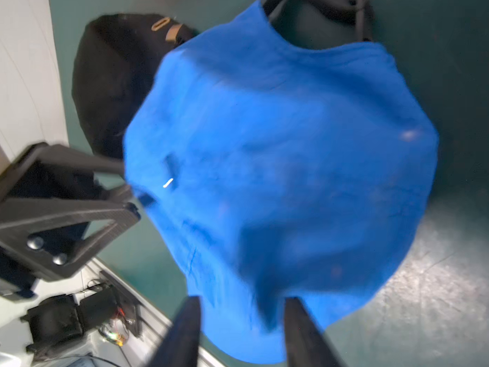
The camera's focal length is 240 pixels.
Side offset from my fingertips to the black cap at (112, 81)?
Left 14.1 centimeters.
Ignoring left-right and up-down, how far ahead of the fingers along the gripper's pointing direction is the black cap?
21.1 centimeters.
For the black cap, give the up-or-down offset from the gripper's boresight in the wrist image.
Up 6.0 centimeters.
